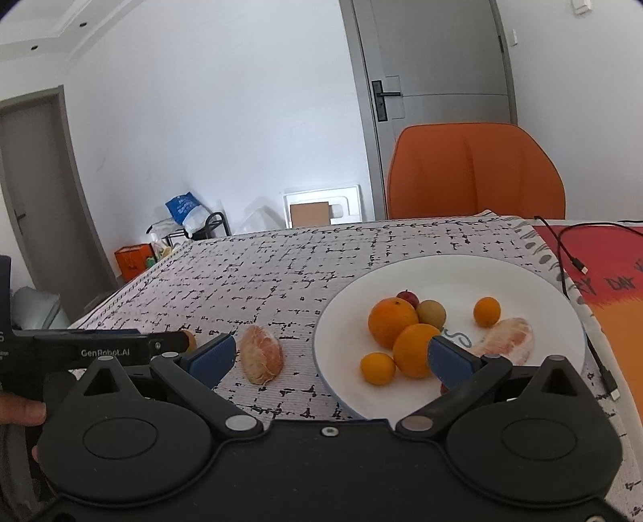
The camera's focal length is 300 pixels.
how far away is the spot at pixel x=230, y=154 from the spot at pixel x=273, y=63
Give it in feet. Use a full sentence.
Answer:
The 3D distance between the spot at pixel x=273, y=63 and the spot at pixel x=230, y=154 comes to 2 feet.
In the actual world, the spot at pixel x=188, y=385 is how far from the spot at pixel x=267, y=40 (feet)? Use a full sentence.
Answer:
The segment joining the spot at pixel x=188, y=385 and the spot at pixel x=267, y=40 has a length of 6 feet.
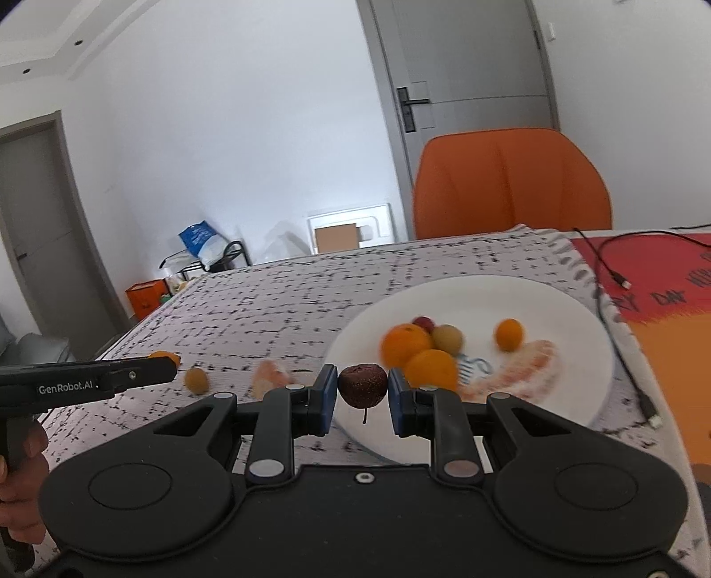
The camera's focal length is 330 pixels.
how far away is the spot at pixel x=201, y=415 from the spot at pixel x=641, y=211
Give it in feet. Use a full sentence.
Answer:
The 3D distance between the spot at pixel x=641, y=211 and the spot at pixel x=201, y=415 comes to 4 feet.
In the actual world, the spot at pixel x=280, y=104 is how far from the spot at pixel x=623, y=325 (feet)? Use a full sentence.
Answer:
The segment joining the spot at pixel x=280, y=104 and the spot at pixel x=623, y=325 has a length of 6 feet.
